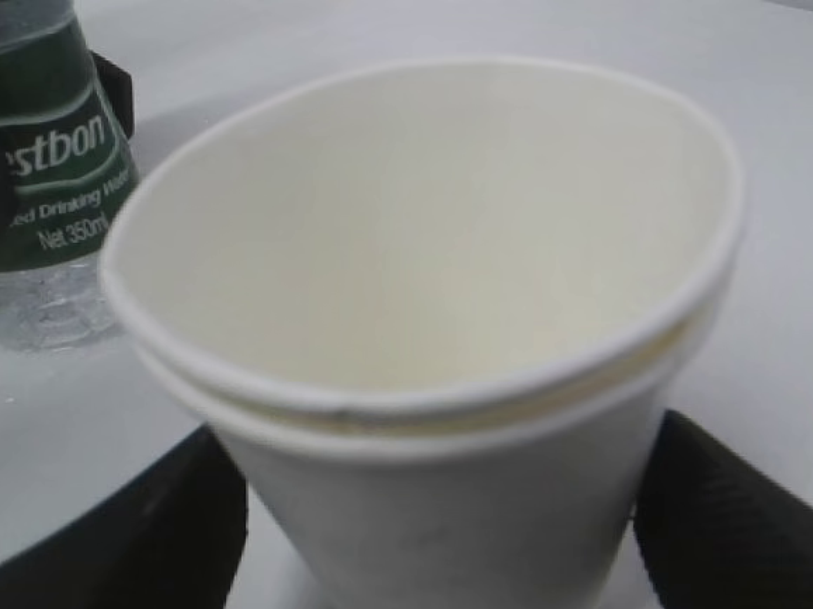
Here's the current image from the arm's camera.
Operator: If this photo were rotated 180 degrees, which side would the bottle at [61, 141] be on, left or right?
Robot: Right
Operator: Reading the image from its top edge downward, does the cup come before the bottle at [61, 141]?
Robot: No
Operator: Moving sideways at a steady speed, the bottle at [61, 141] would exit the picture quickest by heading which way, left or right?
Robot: Left
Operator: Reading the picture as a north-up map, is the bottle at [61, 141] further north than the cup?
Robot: Yes
